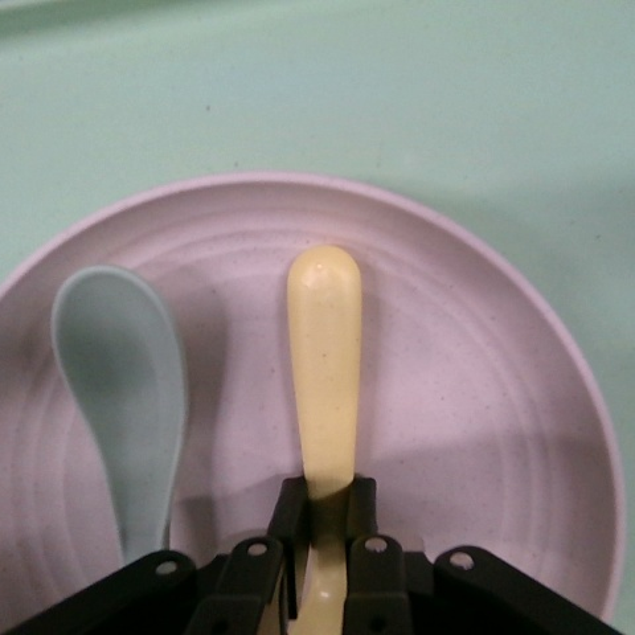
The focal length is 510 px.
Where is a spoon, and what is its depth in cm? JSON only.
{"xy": [122, 398], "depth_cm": 14.6}
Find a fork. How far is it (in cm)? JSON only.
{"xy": [323, 356], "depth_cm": 14.3}
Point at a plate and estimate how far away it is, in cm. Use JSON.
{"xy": [494, 398], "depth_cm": 16.0}
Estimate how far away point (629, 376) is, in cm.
16.2
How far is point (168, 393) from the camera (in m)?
0.147
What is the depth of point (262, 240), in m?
0.154
